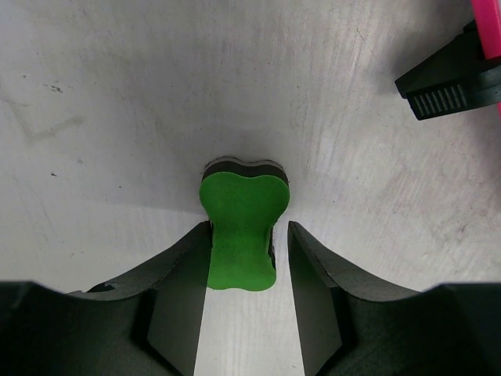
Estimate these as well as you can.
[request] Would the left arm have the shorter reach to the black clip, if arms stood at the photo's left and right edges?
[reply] No.
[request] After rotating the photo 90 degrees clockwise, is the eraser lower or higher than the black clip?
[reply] Higher.
